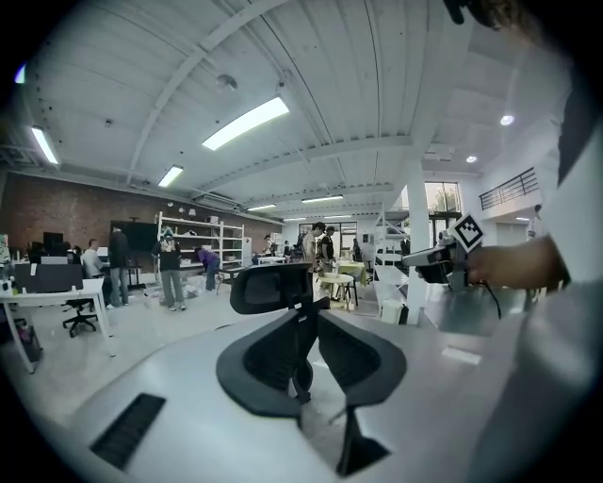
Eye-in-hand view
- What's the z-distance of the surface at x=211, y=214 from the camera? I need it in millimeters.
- Maybe 4677 millimeters.
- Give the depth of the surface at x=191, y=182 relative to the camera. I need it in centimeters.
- Its depth is about 338.1 centimeters.
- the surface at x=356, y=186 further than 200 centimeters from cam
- Yes.
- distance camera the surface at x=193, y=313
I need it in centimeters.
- I'd estimate 205.1 centimeters.
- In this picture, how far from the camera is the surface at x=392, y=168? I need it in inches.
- Around 110.6 inches.
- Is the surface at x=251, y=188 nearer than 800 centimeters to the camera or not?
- Yes.
